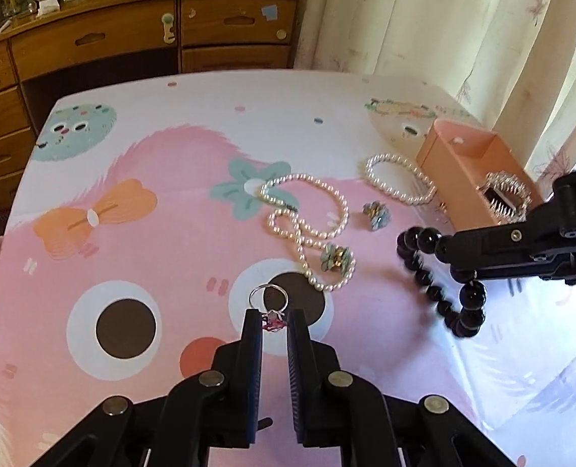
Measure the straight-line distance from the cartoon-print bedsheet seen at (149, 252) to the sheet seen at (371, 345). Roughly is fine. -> 16 centimeters
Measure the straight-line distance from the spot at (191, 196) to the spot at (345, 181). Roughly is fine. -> 14 centimeters
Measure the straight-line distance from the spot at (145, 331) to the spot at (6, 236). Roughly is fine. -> 17 centimeters
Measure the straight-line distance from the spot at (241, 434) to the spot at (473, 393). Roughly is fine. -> 20 centimeters
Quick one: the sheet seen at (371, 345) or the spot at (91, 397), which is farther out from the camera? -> The sheet seen at (371, 345)
